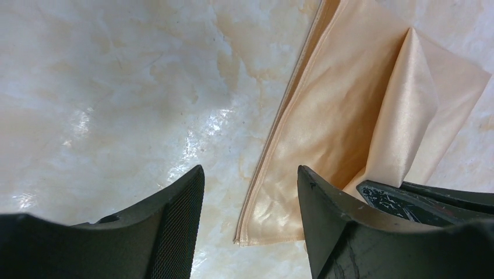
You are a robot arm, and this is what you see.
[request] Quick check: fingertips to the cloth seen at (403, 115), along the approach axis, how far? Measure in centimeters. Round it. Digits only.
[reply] 6
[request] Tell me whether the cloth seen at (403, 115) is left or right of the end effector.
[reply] right
